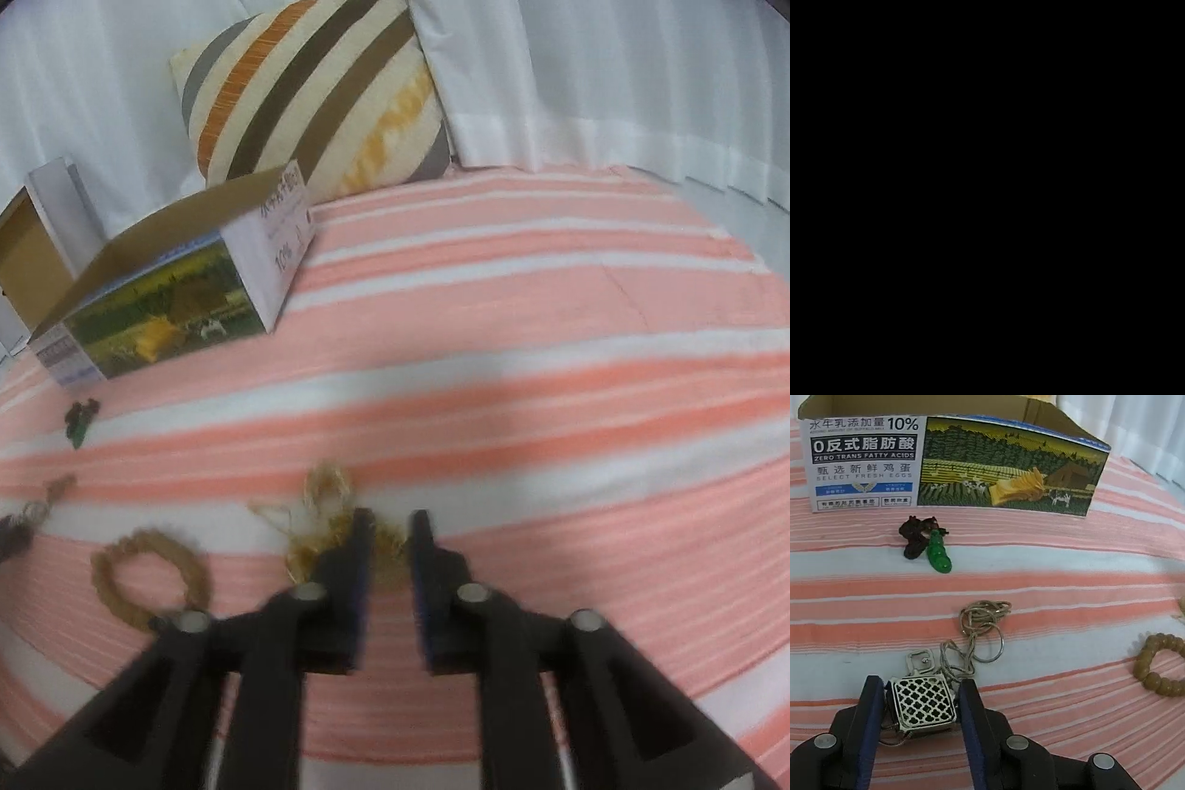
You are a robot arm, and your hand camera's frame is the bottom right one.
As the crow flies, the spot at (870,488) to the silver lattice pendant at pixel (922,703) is 17 cm.
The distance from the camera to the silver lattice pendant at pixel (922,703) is 11 cm.
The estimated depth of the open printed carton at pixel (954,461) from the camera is 21 cm.
